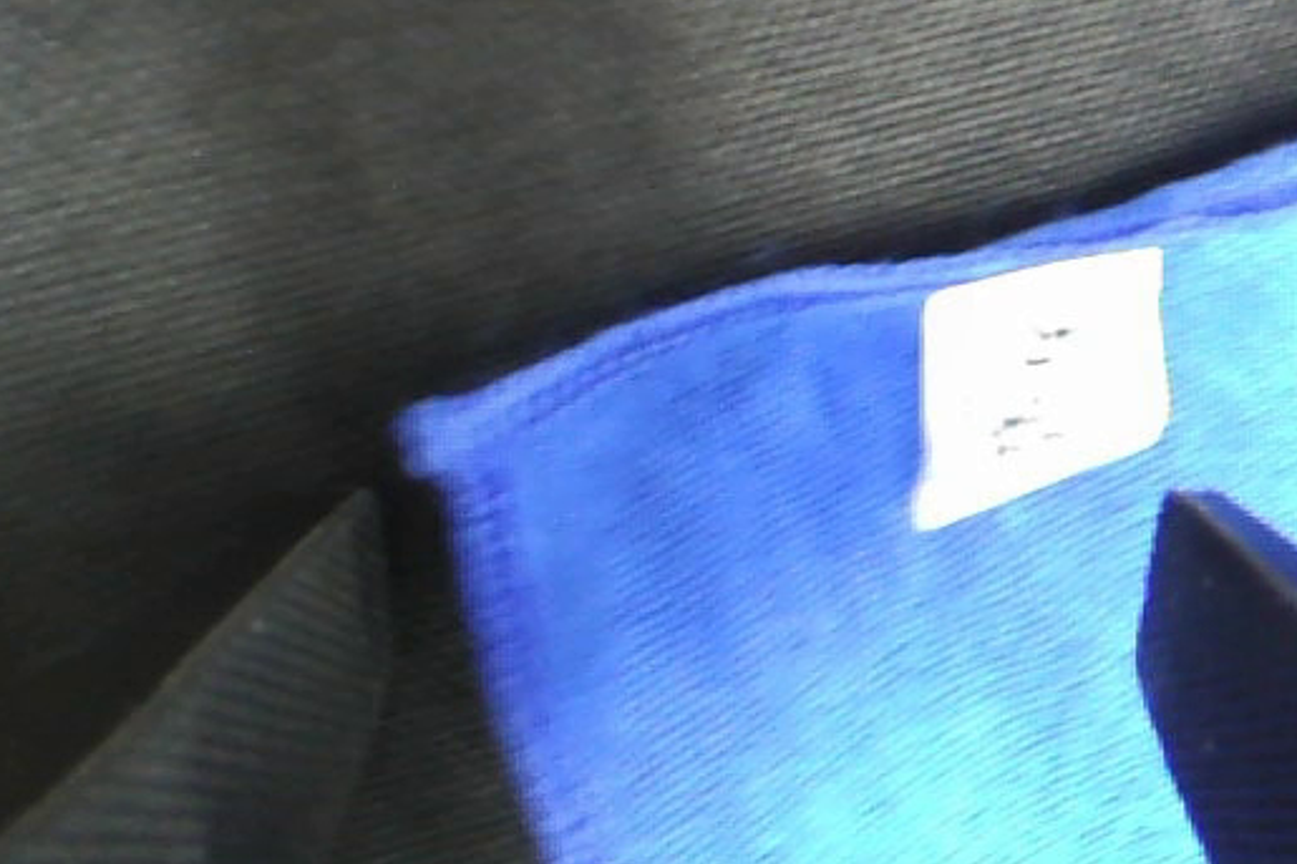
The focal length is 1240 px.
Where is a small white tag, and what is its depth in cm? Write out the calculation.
Location: (1043, 386)
Endpoints: (1012, 273), (1058, 482)
Apparent span = √((1058 - 1012)² + (482 - 273)²) = 214 px
Actual span ≈ 2.5 cm
Distance from the camera = focal length × actual span / apparent span = 1240 × 2.5 / 214 = 14.5 cm
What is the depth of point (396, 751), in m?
0.125
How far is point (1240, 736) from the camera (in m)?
0.102
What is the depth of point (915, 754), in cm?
13.9
